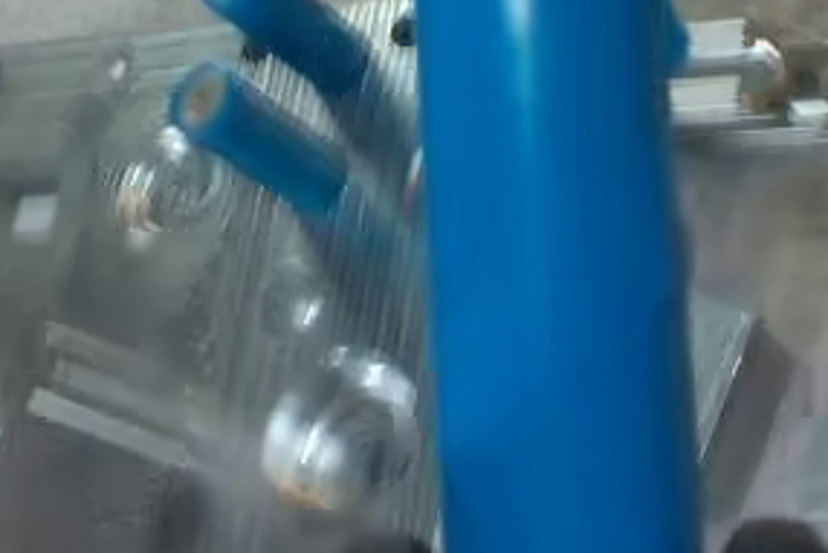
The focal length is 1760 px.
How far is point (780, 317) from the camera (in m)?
0.418
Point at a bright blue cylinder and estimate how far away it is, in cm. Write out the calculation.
Position in the image: (221, 108)
Edges: (239, 169), (282, 111)
Span in the image = sqrt((282 - 239)^2 + (169 - 111)^2) = 72 px
Actual span: about 1.7 cm
Depth = focal length * actual span / span in the image = 1760 * 1.7 / 72 = 41.6 cm
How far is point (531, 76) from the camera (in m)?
0.102
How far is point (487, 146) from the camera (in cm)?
10.2
